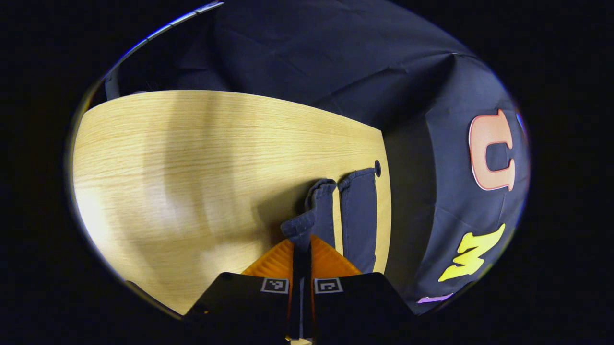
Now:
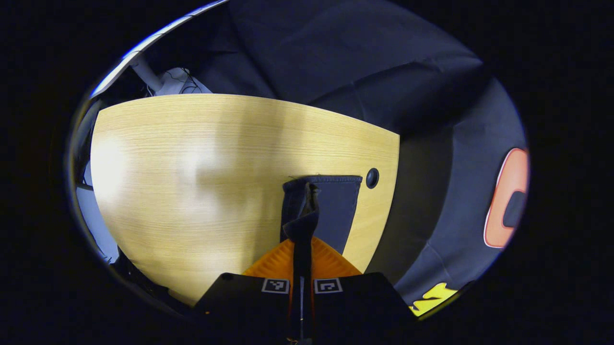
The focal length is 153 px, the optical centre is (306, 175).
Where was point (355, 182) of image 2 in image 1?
[372, 173]
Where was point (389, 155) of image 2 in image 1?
[378, 148]
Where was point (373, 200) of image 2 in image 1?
[382, 186]
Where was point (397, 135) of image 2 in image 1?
[379, 130]
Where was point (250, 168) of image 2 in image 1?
[315, 171]
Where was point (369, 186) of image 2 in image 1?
[377, 174]
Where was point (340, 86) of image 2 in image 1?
[319, 96]
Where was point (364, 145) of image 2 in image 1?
[367, 142]
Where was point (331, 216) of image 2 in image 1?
[365, 205]
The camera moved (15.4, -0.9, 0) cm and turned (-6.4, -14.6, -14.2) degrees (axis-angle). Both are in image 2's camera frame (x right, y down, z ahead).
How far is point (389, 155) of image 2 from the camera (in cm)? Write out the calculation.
Same point in image 1: (378, 148)
Lens distortion: too large to triangulate
Estimated depth ≈ 38.8 cm
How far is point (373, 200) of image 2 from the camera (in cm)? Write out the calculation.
Same point in image 1: (382, 186)
Lens distortion: too large to triangulate
Estimated depth ≈ 38.6 cm
